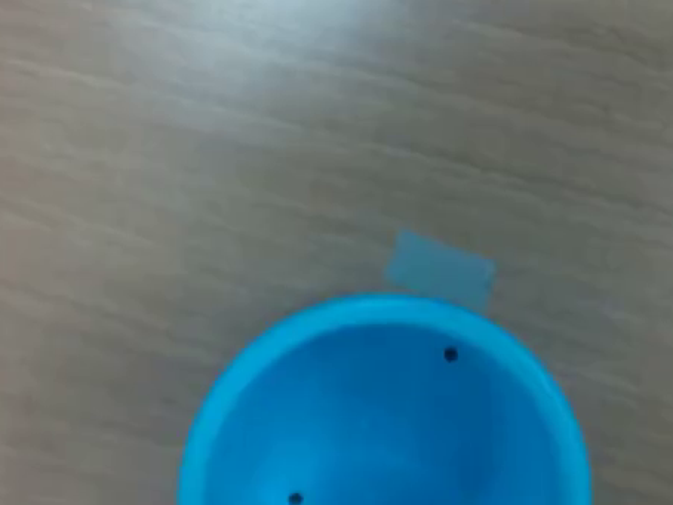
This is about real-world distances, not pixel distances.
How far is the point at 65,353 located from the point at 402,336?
4.21 inches

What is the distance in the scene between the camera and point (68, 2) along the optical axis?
285 mm

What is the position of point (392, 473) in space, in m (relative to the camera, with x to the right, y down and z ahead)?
(0.018, 0.070, 0.286)

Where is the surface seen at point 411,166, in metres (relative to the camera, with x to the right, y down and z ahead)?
(0.024, -0.027, 0.288)

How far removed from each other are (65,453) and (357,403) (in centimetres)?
9.5

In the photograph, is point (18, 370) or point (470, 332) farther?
point (18, 370)

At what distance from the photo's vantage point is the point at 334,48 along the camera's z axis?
0.936ft

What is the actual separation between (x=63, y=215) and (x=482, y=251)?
133 millimetres

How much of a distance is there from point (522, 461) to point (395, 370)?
0.160 ft

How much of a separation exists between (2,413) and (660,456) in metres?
0.212

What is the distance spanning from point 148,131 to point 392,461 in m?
0.129

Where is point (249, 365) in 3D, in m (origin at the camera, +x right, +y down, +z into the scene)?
(-0.021, 0.027, 0.218)

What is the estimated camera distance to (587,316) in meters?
0.291

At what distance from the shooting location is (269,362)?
21.9 cm

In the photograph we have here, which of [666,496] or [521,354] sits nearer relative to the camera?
[521,354]

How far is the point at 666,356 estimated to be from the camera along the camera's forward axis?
0.292 m

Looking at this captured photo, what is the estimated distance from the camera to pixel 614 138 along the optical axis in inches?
11.30

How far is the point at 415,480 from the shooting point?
28.6 centimetres

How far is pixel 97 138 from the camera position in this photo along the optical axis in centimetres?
28.7

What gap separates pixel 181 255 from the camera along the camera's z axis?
29.0 cm

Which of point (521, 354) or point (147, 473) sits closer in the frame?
point (521, 354)
